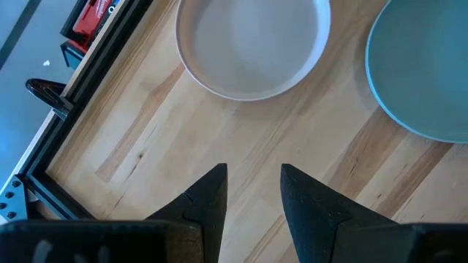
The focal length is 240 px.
In this image, how far are the gripper's fingertips from the teal plate at (417,50)? In meters, please. Answer: Approximately 0.276 m
